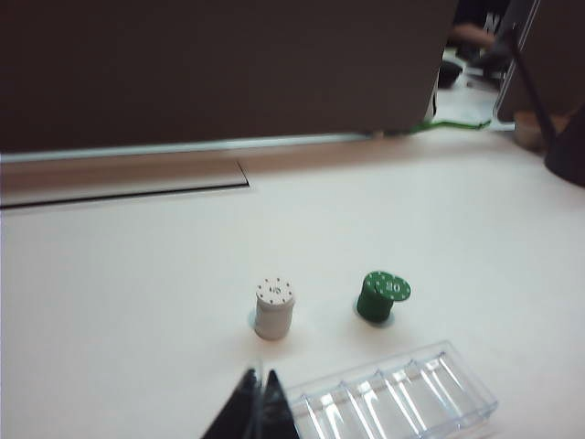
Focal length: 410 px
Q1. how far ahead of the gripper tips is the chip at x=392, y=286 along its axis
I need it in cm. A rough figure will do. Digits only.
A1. 29

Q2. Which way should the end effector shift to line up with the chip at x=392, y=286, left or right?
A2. right

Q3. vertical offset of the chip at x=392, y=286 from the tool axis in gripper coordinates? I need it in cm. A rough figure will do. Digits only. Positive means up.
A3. -20

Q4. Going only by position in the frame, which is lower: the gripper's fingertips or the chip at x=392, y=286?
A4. the gripper's fingertips

